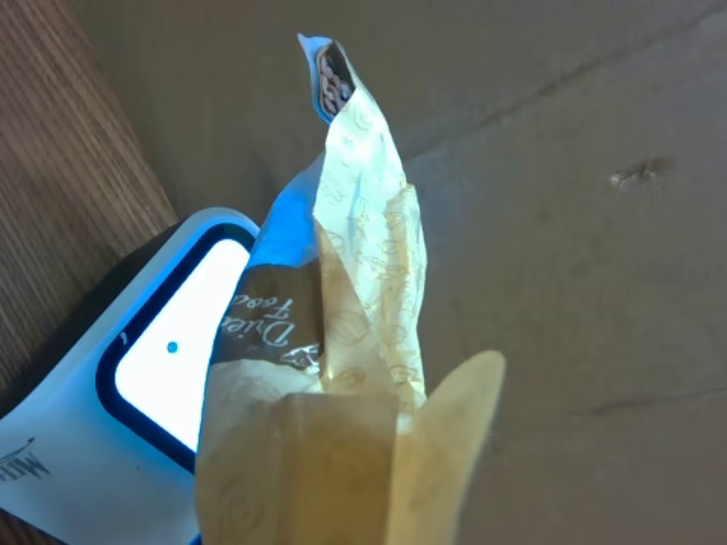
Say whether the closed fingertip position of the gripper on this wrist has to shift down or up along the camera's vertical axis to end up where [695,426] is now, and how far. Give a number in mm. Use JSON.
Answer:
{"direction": "down", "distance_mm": 31}

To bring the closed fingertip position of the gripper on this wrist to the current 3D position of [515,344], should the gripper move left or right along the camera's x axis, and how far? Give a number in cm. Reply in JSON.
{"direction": "right", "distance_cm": 8.1}

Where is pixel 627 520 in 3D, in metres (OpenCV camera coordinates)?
(0.125, 0.118, 0.244)

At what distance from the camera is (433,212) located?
240 millimetres

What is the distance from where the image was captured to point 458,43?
0.22 meters

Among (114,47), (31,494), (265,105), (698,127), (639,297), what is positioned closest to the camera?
(31,494)

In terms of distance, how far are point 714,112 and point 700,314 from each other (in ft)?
0.26

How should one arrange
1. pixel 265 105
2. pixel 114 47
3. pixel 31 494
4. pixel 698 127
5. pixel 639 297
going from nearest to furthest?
pixel 31 494 → pixel 698 127 → pixel 639 297 → pixel 265 105 → pixel 114 47

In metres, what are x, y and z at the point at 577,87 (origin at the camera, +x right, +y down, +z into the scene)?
(0.086, -0.075, 0.204)

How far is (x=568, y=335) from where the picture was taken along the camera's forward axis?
0.759 feet

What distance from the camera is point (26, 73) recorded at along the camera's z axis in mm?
234

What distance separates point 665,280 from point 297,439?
193mm

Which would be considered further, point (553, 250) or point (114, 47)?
point (114, 47)

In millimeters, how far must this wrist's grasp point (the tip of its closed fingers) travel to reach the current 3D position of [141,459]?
92

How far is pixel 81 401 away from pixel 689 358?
0.23 meters

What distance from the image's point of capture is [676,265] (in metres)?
0.21

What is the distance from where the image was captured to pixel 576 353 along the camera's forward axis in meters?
0.23

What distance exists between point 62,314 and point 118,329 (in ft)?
0.26

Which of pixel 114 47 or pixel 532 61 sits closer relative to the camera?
pixel 532 61

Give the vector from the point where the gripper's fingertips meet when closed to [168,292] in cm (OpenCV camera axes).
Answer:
(-6.1, -2.7, 7.4)

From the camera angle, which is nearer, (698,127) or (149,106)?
(698,127)

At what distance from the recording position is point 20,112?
0.23 meters

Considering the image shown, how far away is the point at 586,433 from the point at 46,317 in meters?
0.25

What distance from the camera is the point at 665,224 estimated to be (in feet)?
0.67

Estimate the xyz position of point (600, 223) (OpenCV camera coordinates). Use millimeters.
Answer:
(99, -21, 214)

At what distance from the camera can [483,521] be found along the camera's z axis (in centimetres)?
27.5

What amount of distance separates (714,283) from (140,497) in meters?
0.23
